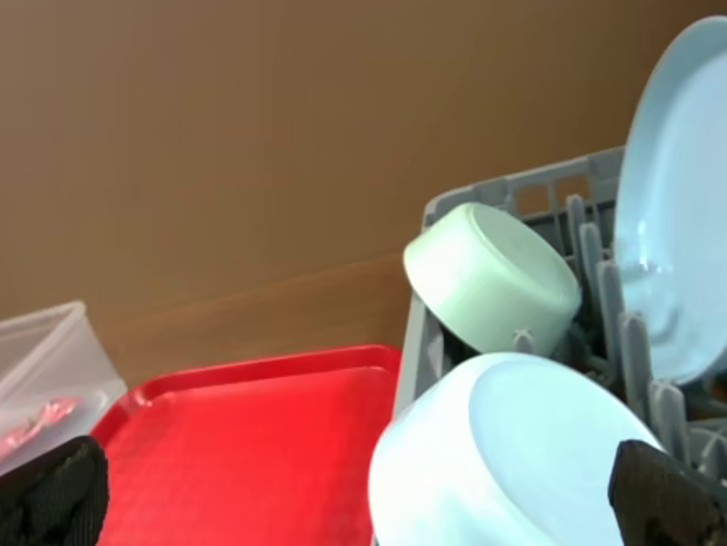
**Is the point at (672, 135) less than 500 millimeters from the camera?
[A] Yes
[B] No**
[A] Yes

**Hey, which is nearer the camera, the point at (85, 38) or the point at (166, 474)?
[A] the point at (85, 38)
[B] the point at (166, 474)**
[B] the point at (166, 474)

**For the log: distance between the point at (166, 474) and the point at (483, 343)?
[A] 98 millimeters
[B] 273 millimeters
[C] 163 millimeters**
[B] 273 millimeters

**Which of these two is further from the camera: the point at (385, 304), the point at (483, 343)?
[A] the point at (385, 304)
[B] the point at (483, 343)**
[A] the point at (385, 304)

**Taking 200 millimeters as the threshold, is the point at (182, 379) beyond it from the camera?
[A] Yes
[B] No**
[A] Yes

**distance camera the point at (97, 281)
[A] 222 millimeters
[B] 712 millimeters
[C] 327 millimeters
[D] 482 millimeters**
[B] 712 millimeters

